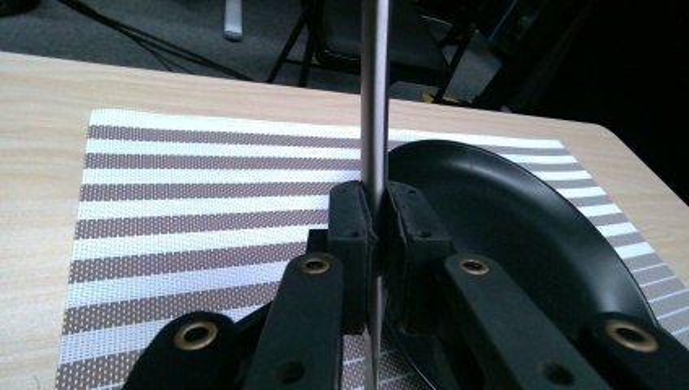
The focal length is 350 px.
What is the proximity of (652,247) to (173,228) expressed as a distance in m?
0.413

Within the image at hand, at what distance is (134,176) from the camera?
0.197 meters

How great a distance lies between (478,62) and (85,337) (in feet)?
7.545

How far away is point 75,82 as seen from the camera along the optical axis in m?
0.226

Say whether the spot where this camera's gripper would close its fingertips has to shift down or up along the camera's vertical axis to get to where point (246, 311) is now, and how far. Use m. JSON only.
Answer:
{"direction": "down", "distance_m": 0.049}

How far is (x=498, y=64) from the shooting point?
217.2cm

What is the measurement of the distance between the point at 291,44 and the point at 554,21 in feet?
3.161

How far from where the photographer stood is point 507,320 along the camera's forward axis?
57mm

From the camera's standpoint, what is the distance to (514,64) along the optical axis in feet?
4.538

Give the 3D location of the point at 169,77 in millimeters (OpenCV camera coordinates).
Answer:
(-129, -87, 259)

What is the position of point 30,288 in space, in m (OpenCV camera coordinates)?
(-0.134, 0.040, 0.149)

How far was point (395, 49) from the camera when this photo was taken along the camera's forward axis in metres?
0.895

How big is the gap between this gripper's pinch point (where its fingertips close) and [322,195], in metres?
0.124

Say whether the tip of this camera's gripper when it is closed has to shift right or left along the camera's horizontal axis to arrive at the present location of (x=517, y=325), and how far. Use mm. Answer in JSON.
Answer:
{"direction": "right", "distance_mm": 18}

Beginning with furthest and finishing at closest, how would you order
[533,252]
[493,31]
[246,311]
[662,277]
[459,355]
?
[493,31], [662,277], [533,252], [246,311], [459,355]

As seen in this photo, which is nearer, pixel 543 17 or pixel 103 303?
pixel 103 303

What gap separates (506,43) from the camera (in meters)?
2.281

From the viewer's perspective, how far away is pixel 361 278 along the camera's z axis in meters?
0.079

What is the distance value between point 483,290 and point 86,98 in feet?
0.843

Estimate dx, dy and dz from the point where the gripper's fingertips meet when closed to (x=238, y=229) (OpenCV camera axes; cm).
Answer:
(-6.9, 1.2, 8.5)

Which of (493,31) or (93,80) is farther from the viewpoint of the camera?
(493,31)

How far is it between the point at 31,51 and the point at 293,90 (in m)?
1.257

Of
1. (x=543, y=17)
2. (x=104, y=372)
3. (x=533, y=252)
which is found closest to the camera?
(x=104, y=372)

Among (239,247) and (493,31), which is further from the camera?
(493,31)

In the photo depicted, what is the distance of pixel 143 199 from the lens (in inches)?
7.52

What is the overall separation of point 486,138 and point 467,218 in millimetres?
134

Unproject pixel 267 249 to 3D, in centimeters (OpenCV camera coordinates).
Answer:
(-4.3, 3.0, 19.7)
